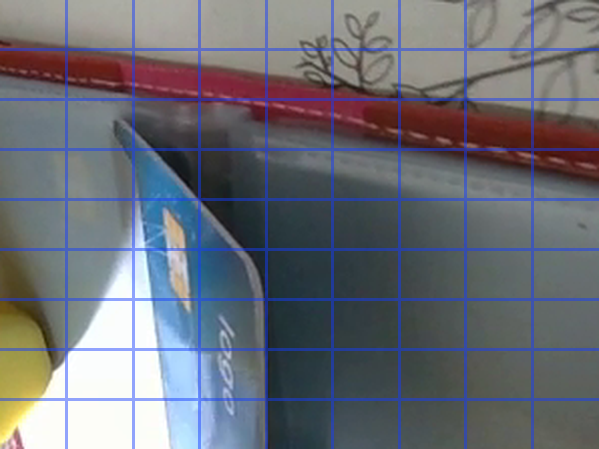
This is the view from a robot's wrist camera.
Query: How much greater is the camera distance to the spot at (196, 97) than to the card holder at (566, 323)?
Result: 23 millimetres
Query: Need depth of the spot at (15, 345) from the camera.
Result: 139 millimetres
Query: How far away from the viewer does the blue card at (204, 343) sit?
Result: 109 millimetres
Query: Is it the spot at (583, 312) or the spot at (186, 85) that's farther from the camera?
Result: The spot at (186, 85)
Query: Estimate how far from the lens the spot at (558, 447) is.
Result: 91 millimetres
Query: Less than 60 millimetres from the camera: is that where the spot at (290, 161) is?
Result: No
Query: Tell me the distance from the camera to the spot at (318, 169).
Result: 98 millimetres
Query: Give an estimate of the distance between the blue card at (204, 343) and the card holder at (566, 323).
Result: 49 millimetres
